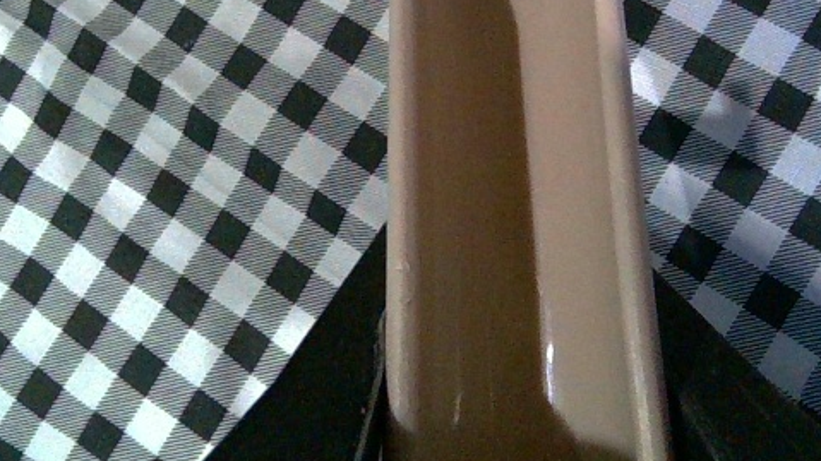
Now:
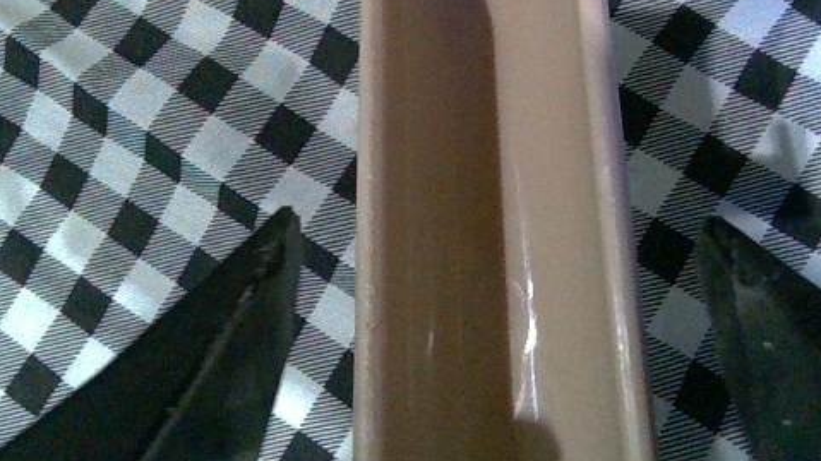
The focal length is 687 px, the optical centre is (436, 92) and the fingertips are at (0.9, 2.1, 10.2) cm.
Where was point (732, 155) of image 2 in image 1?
[756, 171]
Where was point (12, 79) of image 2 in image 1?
[72, 65]
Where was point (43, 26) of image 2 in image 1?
[111, 17]
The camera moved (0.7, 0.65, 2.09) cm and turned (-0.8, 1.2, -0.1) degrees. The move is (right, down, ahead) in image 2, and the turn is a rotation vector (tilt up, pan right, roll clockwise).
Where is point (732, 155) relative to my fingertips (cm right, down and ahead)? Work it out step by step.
In image 1: (756, 171)
Lens distortion: small
Corrected for the turn = (756, 171) rotated by (0.8, -1.2, 0.1) degrees = (738, 161)
Disparity in x = 738 - 732 = 6 px, too small to triangulate
Estimated depth: about 13.8 cm
Right of the camera = (x - centre x) * depth / focal length = (732 - 436) * 13.8 / 687 = 5.9 cm
Down from the camera = (y - centre y) * depth / focal length = (155 - 92) * 13.8 / 687 = 1.3 cm
From the fingertips = (right, down, depth) - fingertips = (5.9, 1.3, 13.8) - (0.9, 2.1, 10.2) = (5.0, -0.8, 3.6) cm
Between the fingers? no
